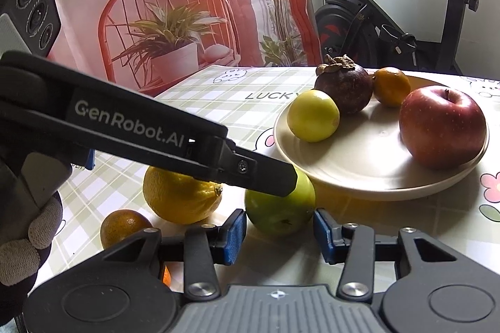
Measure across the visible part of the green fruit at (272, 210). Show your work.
True span ≈ 3.9 cm
Edges: (250, 220), (314, 192)
Span in the image = √((314 - 250)² + (220 - 192)²) = 70 px
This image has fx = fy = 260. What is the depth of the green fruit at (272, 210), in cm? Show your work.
Depth = focal length · true span / span in the image = 260 · 3.9 / 70 = 14.5 cm
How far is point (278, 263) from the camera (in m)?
0.15
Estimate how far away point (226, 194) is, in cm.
21.6
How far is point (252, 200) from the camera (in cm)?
13.8
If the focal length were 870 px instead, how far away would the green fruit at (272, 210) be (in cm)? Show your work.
Depth = focal length · true span / span in the image = 870 · 3.9 / 70 = 48.5 cm
